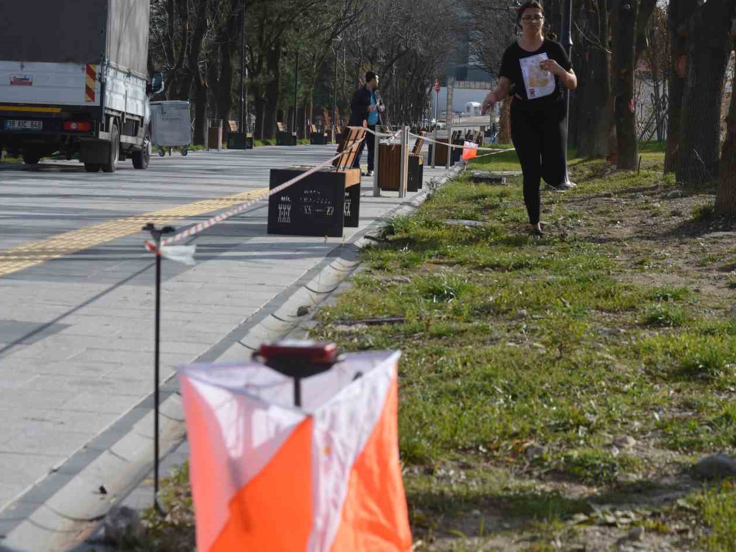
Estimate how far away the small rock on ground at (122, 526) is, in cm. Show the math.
Endpoints: (121, 506), (121, 546)
True size ≈ 10.9 cm
Size in pixels = 546 − 506 = 40 px
Focal length ≈ 1280 px
Distance from the camera = focal length × true size ÷ size in pixels = 1280 × 10.9 ÷ 40 = 348.8 cm
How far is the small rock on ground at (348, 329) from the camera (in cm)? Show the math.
Endpoints: (333, 328), (367, 328)
True size ≈ 18.6 cm
Size in pixels = 367 − 333 = 34 px
Distance from the camera = focal length × true size ÷ size in pixels = 1280 × 18.6 ÷ 34 = 700.2 cm
